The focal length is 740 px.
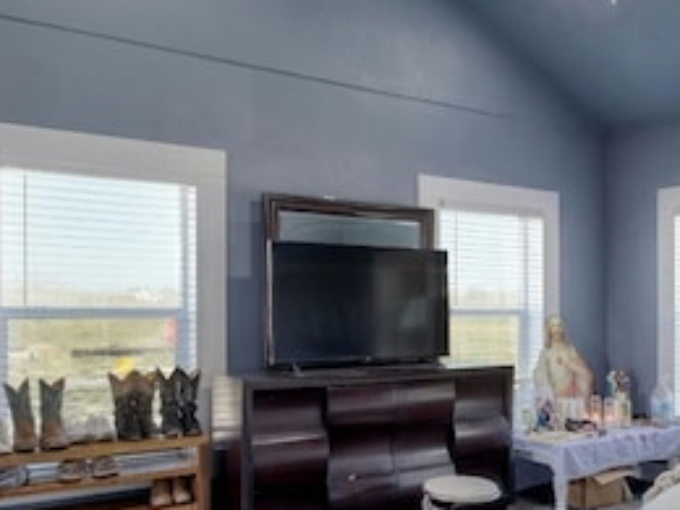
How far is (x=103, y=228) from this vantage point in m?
3.99

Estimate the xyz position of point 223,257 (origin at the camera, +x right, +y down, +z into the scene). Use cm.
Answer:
(-58, 3, 417)

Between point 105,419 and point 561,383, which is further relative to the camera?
point 561,383

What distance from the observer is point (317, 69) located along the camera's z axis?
178 inches

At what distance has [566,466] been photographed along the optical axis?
3993mm

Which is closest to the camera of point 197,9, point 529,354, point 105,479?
point 105,479

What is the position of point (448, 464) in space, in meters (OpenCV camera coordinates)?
(0.63, 1.20, 4.09)

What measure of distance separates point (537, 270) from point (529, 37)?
157 centimetres

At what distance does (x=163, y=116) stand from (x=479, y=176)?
198cm

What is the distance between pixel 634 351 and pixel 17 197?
3.87m

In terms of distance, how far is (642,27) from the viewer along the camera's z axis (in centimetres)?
428

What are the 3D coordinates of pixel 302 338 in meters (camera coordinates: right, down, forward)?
(-0.17, 0.46, 4.03)

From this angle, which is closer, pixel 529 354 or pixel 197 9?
pixel 197 9

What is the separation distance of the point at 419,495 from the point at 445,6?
310 centimetres

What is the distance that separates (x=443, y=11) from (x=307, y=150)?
1381 mm

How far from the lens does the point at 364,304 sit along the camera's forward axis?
165 inches

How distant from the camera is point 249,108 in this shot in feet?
14.2

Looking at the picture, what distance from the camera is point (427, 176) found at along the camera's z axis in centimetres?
475

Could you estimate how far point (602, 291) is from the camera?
5289 millimetres

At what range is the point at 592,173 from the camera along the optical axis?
17.5 feet

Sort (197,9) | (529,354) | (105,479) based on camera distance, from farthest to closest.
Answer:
(529,354) > (197,9) > (105,479)

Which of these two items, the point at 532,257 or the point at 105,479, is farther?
the point at 532,257

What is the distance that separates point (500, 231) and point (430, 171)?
686mm
